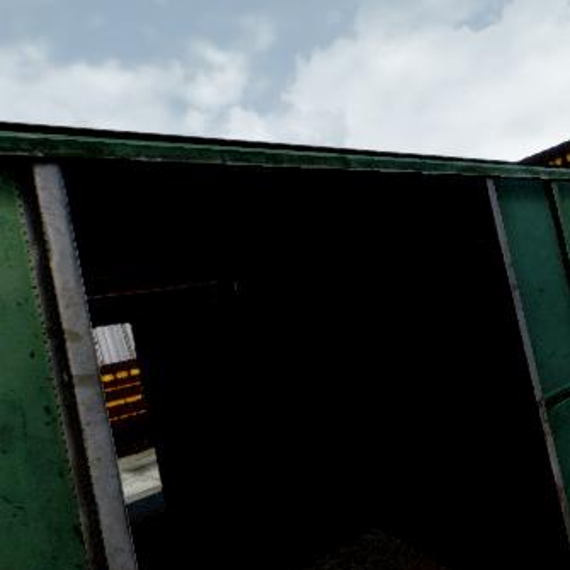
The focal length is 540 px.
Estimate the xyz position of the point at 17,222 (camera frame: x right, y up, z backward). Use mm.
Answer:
(-837, 202, -1881)

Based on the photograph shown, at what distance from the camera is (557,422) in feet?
11.2

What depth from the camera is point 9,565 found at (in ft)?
5.52

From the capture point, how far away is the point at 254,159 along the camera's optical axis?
2353 millimetres

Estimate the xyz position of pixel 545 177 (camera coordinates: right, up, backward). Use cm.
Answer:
(192, 79, -378)

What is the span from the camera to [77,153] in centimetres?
195

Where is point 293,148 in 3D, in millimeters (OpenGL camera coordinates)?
(59, 636, -2563)

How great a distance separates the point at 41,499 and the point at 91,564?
0.26m

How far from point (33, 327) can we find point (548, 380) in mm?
3072

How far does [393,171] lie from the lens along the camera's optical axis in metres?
2.85

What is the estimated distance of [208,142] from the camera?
2.31m

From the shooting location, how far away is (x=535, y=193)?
12.5ft

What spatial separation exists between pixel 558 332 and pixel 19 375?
3317 millimetres

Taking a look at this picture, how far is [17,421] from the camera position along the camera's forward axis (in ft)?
5.80

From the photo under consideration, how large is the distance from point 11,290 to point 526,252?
3.09m

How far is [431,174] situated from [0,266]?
223cm

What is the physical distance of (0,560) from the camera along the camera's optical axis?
1.67 m
